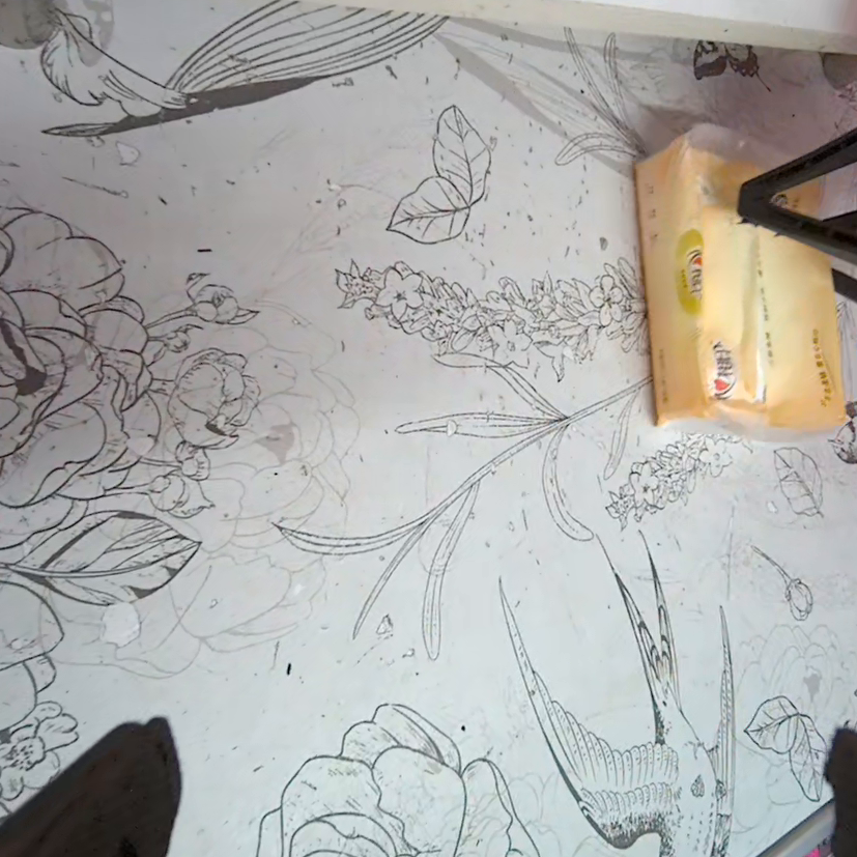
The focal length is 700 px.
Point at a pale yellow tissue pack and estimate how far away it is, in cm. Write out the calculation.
Location: (740, 291)
Opposite edges: (725, 131), (753, 435)
Size in pixels = sqrt((753 - 725)**2 + (435 - 131)**2) = 305 px
True size ~ 14.3 cm
Depth = focal length * true size / size in pixels = 700 * 14.3 / 305 = 32.8 cm
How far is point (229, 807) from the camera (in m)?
0.223
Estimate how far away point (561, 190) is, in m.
0.327
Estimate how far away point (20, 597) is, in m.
0.203
